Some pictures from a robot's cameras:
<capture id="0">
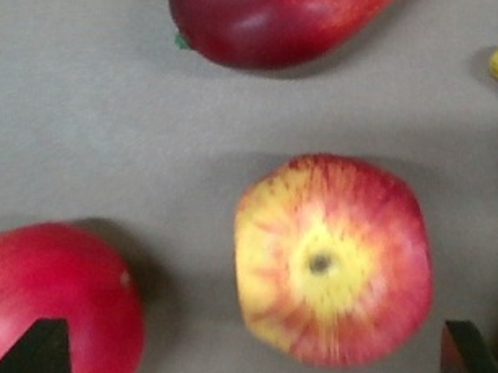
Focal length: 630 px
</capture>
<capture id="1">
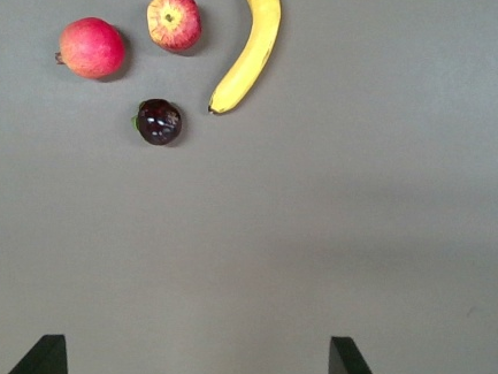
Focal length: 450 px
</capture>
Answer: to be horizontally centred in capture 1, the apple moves right.
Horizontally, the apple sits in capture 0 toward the right.
